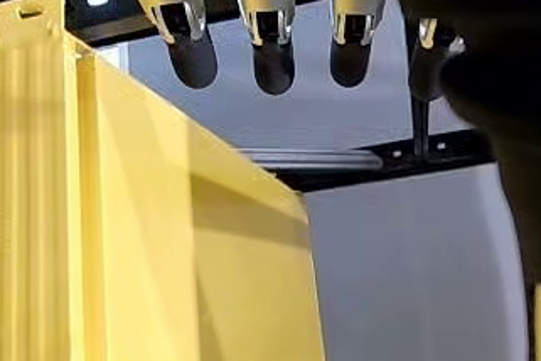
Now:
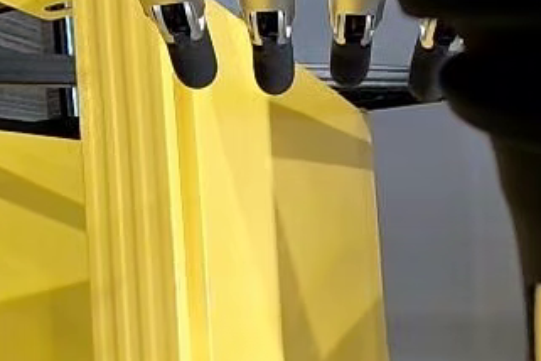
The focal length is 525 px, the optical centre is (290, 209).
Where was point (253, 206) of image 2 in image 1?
[170, 276]
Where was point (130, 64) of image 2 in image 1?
[34, 129]
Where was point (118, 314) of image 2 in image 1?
out of view
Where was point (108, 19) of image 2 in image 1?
[15, 87]
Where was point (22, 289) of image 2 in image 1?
out of view
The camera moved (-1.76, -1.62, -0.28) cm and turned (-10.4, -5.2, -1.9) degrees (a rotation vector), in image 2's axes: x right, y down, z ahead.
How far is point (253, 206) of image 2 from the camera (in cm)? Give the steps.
Same point in image 1: (170, 276)
Lens distortion: small
Corrected for the turn = (170, 276) rotated by (10.4, 5.2, 1.9) degrees = (219, 177)
Disparity in x = 219 − 253 = -34 px
Pixels from centre = 219 − 290 = -71 px
Depth = (focal length × move right − pixels from centre × move ahead) ÷ disparity = (525 × (-1.76) − (-71) × (-0.28)) ÷ (-34) = (-924 − 19.88) ÷ (-34) = -943.88 ÷ (-34) = 27.8 cm
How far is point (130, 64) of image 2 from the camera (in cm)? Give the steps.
Same point in image 1: (34, 129)
Lens distortion: small
Corrected for the turn = (34, 129) rotated by (10.4, 5.2, 1.9) degrees = (85, 25)
Disparity in x = 85 − 130 = -45 px
Pixels from centre = 85 − 290 = -205 px
Depth = (focal length × move right − pixels from centre × move ahead) ÷ disparity = (525 × (-1.76) − (-205) × (-0.28)) ÷ (-45) = (-924 − 57.4) ÷ (-45) = -981.4 ÷ (-45) = 21.8 cm
